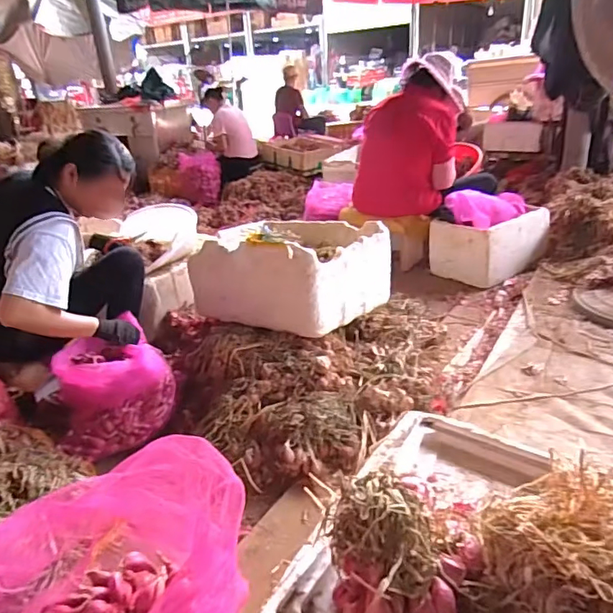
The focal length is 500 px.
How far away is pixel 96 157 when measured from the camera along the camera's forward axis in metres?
1.305

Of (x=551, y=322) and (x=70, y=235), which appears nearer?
(x=70, y=235)

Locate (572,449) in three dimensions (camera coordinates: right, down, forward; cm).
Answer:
(64.1, 34.4, 119.7)

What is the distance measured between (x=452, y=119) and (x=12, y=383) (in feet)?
6.188

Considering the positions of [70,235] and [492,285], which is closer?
[70,235]

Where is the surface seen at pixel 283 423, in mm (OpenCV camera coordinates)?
(-58, 294, 1245)

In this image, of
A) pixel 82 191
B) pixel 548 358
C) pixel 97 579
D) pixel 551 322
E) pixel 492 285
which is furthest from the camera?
pixel 492 285

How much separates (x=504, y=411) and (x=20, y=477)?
1.192m

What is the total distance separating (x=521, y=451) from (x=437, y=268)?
1.671m

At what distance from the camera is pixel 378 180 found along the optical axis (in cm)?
235.0

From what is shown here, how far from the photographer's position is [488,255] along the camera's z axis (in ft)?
6.818

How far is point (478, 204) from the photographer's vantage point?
2.088 meters

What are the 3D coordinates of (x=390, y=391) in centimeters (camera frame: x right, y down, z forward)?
(22.9, 23.4, 135.9)

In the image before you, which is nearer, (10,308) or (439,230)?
(10,308)

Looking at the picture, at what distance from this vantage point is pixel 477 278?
2.144m

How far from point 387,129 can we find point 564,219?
0.916m

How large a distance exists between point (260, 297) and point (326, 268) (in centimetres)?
25.0

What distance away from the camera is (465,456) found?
71.7cm

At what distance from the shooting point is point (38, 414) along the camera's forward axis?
1.560m

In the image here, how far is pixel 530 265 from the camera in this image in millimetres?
2240

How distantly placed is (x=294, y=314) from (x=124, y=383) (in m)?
0.508

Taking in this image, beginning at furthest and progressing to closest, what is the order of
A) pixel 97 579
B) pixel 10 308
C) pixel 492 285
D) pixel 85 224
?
pixel 85 224 → pixel 492 285 → pixel 10 308 → pixel 97 579

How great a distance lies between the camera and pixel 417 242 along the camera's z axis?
7.748 ft
